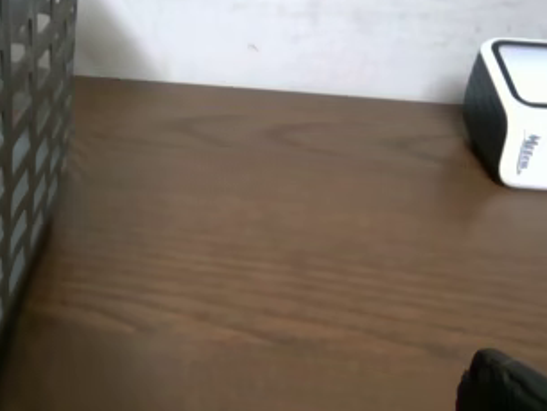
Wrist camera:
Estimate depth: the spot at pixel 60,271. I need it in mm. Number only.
347
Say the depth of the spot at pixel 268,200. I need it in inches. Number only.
17.4
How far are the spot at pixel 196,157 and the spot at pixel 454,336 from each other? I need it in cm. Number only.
23.7
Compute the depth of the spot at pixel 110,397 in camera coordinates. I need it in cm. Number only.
28.2
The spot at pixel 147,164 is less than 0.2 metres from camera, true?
Nope.
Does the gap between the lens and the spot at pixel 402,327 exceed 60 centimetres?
Nope.
